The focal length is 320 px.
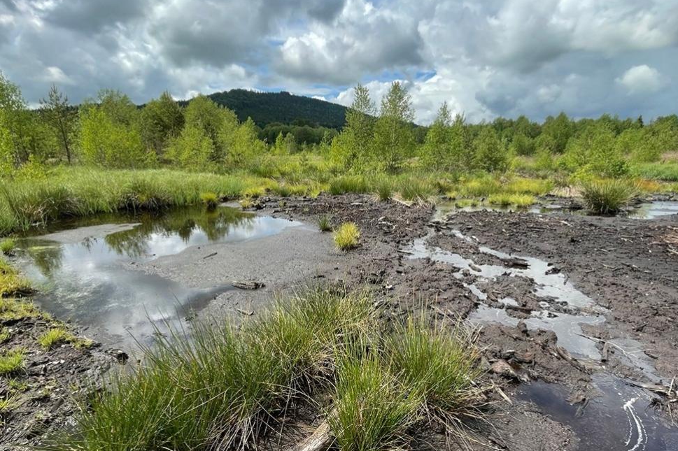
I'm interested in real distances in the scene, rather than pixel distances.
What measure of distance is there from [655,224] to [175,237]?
57.4 ft

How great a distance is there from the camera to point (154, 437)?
2586 millimetres

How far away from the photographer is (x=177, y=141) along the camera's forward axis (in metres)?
37.6

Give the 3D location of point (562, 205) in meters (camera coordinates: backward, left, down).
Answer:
(-17.17, -12.17, -1.09)

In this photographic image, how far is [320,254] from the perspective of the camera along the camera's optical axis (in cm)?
916

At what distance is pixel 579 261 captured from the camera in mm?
8001

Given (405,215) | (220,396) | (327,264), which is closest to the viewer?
(220,396)

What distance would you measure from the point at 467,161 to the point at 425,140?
597 cm

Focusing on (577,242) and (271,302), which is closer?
(271,302)

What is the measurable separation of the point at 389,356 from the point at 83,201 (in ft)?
54.1

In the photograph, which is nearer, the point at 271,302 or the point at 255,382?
the point at 255,382

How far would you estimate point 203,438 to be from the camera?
2.77 meters

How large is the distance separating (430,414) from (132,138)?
39.0 metres

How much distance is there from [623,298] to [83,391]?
27.3 feet

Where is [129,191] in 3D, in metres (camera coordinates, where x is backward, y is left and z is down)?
(-16.32, 10.75, -1.78)

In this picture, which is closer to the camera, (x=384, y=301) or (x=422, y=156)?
(x=384, y=301)

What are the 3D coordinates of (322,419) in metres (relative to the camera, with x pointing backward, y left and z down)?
(-3.21, 0.16, 1.91)

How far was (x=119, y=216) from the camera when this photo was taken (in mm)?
14649

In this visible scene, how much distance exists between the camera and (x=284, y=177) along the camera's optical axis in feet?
90.2

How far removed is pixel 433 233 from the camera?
37.7 feet

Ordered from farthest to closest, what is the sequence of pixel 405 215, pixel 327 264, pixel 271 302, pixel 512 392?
pixel 405 215
pixel 327 264
pixel 271 302
pixel 512 392

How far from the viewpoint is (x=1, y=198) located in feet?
38.2

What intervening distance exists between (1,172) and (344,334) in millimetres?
20077
